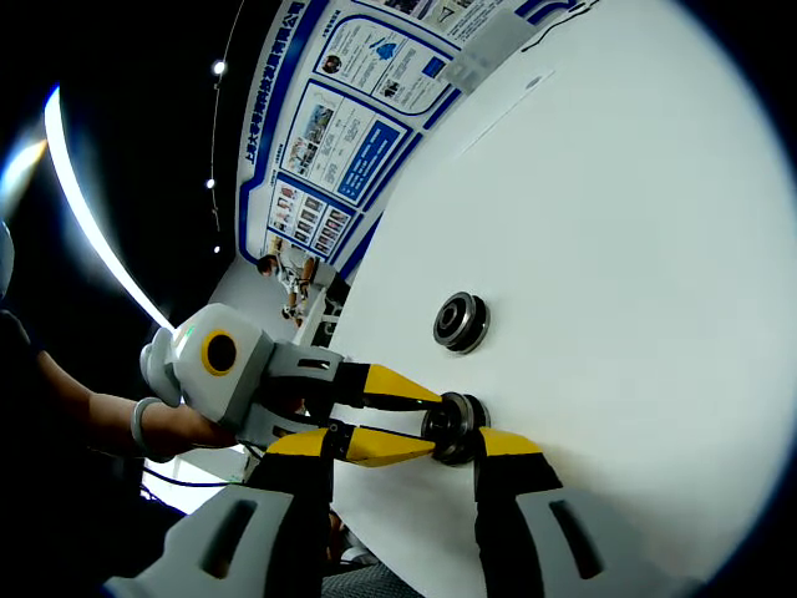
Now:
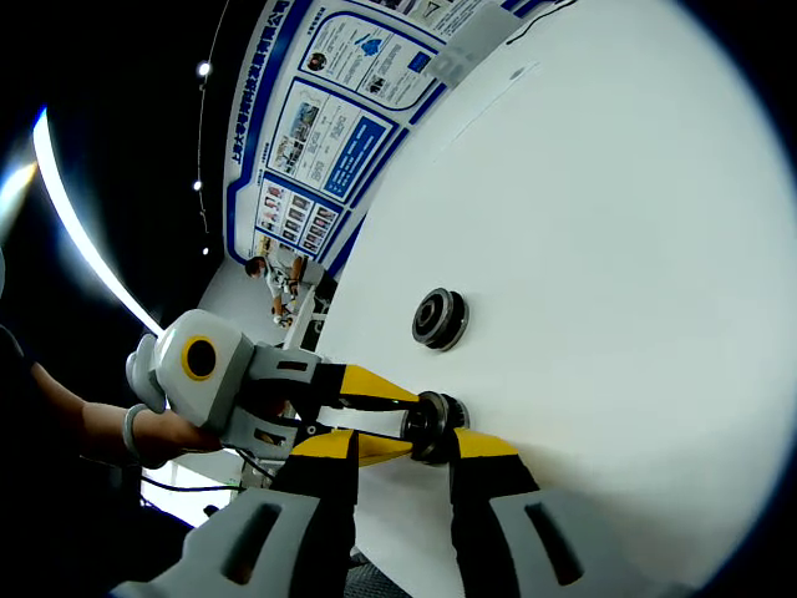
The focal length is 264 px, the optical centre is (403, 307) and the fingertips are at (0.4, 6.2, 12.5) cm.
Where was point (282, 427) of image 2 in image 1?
[301, 425]
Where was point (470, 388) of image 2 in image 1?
[490, 389]
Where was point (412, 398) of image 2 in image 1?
[435, 398]
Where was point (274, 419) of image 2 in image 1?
[293, 416]
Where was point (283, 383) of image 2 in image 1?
[303, 380]
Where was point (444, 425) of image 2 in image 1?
[466, 426]
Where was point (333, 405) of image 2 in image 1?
[353, 404]
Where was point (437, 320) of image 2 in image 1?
[459, 323]
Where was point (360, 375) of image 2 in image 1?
[384, 375]
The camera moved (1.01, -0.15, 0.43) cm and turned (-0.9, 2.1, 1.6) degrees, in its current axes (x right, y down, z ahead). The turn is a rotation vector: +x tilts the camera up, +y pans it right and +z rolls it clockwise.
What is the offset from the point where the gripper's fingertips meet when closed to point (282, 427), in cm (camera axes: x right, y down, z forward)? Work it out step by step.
Same point in image 1: (301, 425)
Lens distortion: too large to triangulate
Depth: about 13.3 cm
Right of the camera: about -7.2 cm
Down from the camera: about 7.1 cm
From the fingertips = (right, down, depth) - fingertips = (-7.2, 7.1, 13.3) - (0.4, 6.2, 12.5) = (-7.6, 0.9, 0.8) cm
Would the fingertips close on that exact spot? no
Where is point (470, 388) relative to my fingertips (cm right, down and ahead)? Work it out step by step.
Same point in image 1: (490, 389)
Lens distortion: too large to triangulate
Depth: about 14.4 cm
Right of the camera: about 3.8 cm
Down from the camera: about 4.6 cm
From the fingertips = (right, down, depth) - fingertips = (3.8, 4.6, 14.4) - (0.4, 6.2, 12.5) = (3.4, -1.6, 1.9) cm
Would the fingertips close on that exact spot? no
